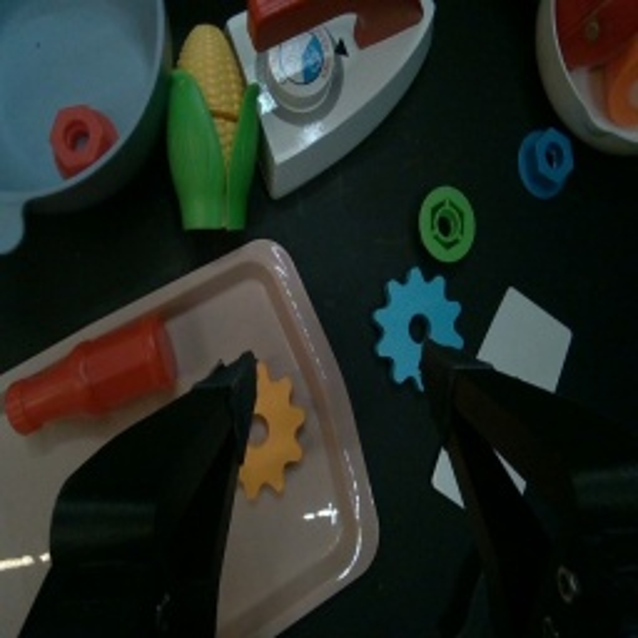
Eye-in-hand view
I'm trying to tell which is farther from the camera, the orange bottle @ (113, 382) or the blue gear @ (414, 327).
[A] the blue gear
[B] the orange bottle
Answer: A
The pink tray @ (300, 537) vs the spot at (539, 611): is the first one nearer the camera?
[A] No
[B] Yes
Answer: A
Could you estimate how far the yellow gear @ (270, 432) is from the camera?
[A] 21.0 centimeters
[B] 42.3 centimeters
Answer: A
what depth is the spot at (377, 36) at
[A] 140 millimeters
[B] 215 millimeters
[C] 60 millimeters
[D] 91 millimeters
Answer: B
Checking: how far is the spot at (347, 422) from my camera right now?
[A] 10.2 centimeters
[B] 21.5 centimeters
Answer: B
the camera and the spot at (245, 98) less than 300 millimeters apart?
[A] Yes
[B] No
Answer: A
